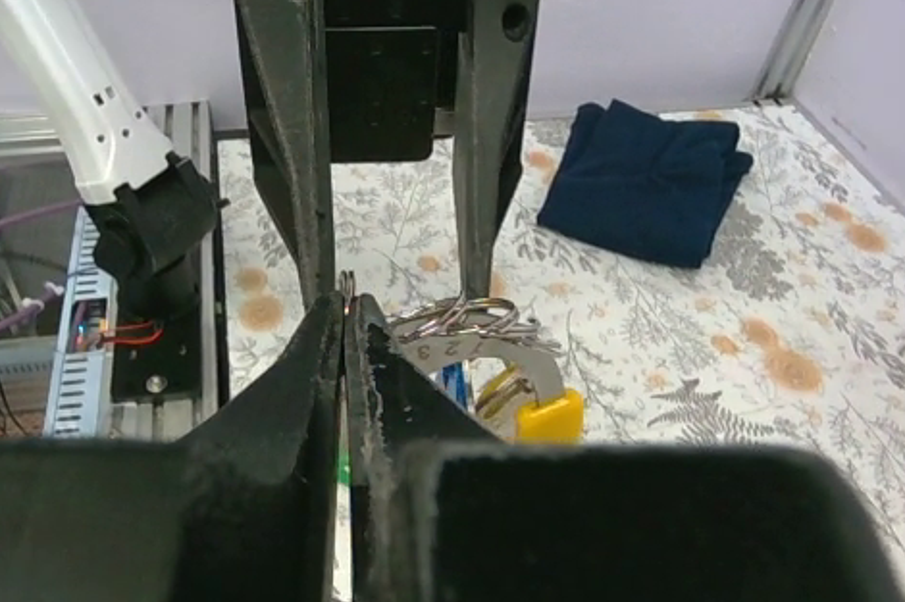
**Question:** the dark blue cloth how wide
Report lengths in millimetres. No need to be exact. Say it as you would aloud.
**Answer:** One hundred seventy-two millimetres

